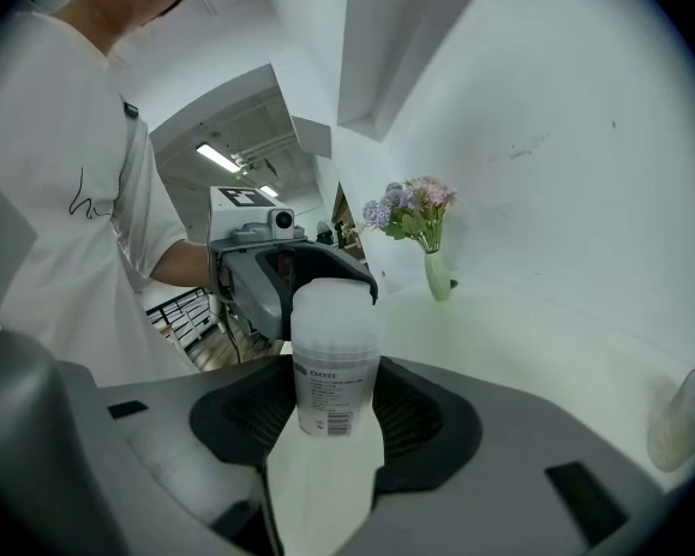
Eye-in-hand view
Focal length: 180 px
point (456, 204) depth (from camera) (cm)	45
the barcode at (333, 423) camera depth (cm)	9
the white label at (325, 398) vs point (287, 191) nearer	white label at (325, 398)
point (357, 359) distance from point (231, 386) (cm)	5
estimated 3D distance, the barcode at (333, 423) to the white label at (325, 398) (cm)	2
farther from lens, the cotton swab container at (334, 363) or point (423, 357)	point (423, 357)
